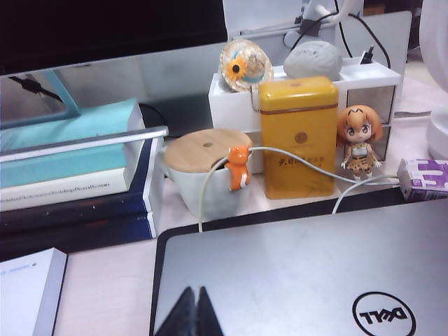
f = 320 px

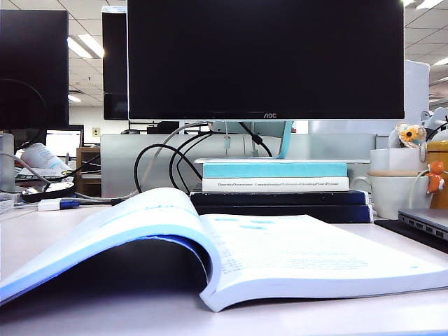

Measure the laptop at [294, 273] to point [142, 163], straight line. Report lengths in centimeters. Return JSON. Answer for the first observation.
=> {"value_cm": 25.4}
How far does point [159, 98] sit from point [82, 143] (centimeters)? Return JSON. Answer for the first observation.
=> {"value_cm": 23.2}
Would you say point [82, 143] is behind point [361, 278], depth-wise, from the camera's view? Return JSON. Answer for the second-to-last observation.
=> {"value": true}
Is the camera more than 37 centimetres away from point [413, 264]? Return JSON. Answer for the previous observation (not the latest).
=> {"value": false}
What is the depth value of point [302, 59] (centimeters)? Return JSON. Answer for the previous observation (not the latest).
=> {"value_cm": 41.2}
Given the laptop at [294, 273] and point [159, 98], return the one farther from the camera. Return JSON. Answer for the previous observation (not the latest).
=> {"value": "point [159, 98]"}
